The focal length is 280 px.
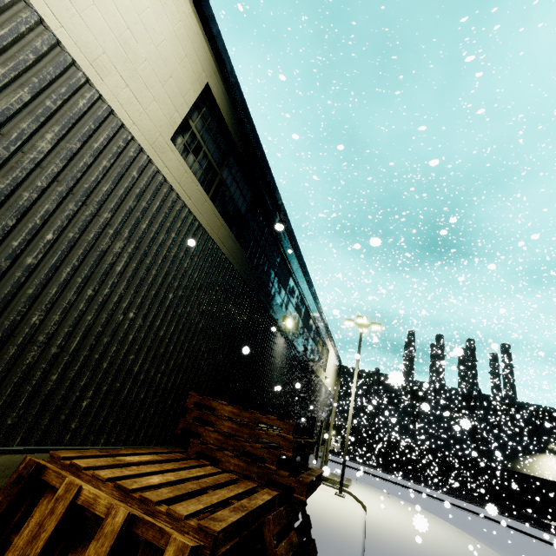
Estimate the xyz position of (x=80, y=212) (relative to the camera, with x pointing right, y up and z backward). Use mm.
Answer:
(-2113, 701, -2973)

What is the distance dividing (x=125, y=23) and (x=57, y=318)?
11.3 feet

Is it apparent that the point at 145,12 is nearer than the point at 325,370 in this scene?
Yes

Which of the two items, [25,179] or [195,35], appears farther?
[195,35]

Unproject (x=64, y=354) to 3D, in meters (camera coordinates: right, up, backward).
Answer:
(-2.27, -0.81, -2.95)

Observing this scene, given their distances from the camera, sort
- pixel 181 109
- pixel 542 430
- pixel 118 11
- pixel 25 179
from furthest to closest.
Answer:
pixel 542 430, pixel 181 109, pixel 118 11, pixel 25 179

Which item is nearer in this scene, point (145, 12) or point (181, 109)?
point (145, 12)

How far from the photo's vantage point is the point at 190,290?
4754mm

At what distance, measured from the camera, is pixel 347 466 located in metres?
31.7

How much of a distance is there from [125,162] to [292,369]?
9.13 metres

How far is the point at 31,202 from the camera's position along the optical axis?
2568 mm

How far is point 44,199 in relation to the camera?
2.66 m

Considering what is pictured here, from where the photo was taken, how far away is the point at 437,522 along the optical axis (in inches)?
582

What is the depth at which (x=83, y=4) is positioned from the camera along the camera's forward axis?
2.82 m

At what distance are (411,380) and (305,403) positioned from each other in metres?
48.9

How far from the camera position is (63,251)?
286cm

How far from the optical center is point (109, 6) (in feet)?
10.0

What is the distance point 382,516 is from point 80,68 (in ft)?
56.1

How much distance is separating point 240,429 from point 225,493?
1.33 m

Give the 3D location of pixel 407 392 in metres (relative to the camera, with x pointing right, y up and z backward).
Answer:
(24.77, -21.93, -53.38)

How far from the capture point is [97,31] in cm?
297

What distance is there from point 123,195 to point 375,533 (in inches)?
490

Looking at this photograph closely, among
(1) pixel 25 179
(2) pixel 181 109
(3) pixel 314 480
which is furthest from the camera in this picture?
(3) pixel 314 480
